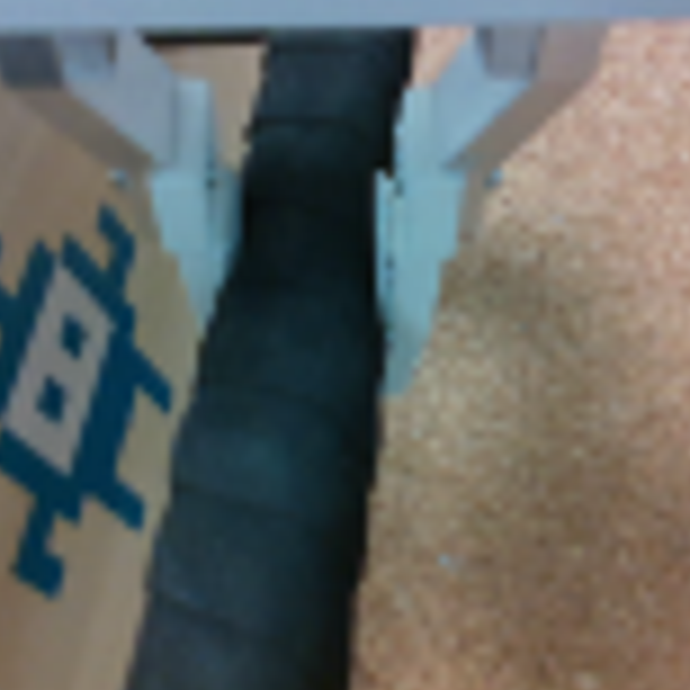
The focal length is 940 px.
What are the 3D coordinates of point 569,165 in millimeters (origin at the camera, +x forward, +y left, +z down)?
(348, -83, -66)

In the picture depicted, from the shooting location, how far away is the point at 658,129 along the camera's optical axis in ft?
1.131

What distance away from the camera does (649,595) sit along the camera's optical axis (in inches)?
10.42

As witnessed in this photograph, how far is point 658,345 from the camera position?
0.990 ft

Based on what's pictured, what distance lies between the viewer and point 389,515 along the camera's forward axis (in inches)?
11.80

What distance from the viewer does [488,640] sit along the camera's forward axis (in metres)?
0.272

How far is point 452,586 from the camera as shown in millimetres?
282

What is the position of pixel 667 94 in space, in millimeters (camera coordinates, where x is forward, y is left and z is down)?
(352, -120, -93)

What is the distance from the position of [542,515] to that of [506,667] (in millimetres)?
45

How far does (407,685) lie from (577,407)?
99 millimetres

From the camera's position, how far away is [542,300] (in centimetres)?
32.3

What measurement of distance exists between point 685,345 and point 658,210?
54mm

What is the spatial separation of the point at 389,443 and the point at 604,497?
7.0 centimetres

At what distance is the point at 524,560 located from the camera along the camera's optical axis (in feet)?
0.919

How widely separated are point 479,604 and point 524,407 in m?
0.065

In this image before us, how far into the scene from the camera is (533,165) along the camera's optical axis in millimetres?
353

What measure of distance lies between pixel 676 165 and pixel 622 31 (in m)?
0.073

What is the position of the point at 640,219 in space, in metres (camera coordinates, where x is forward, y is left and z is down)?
(0.327, -0.102, -0.043)

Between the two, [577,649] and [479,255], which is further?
[479,255]

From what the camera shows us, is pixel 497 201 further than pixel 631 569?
Yes
